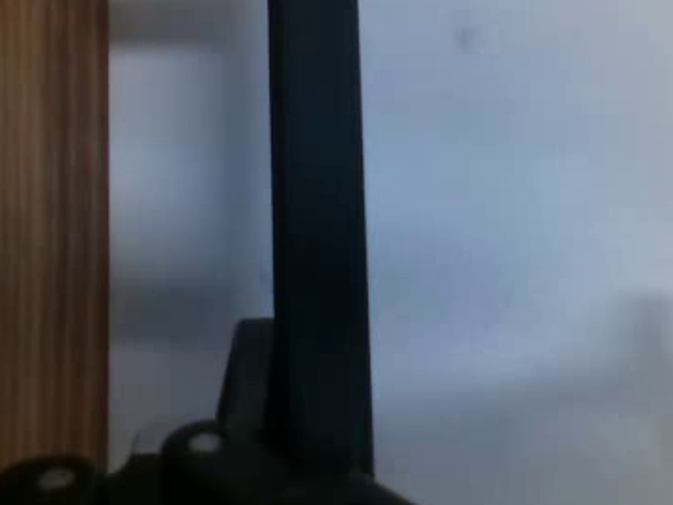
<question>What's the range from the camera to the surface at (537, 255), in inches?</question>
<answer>About 9 in.</answer>
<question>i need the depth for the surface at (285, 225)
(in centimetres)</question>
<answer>The depth is 17 cm.</answer>
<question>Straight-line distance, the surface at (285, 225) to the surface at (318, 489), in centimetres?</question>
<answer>Looks like 6 cm.</answer>
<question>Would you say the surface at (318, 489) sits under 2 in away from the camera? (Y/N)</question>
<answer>N.</answer>
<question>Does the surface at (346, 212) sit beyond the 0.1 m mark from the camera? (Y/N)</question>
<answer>Y.</answer>
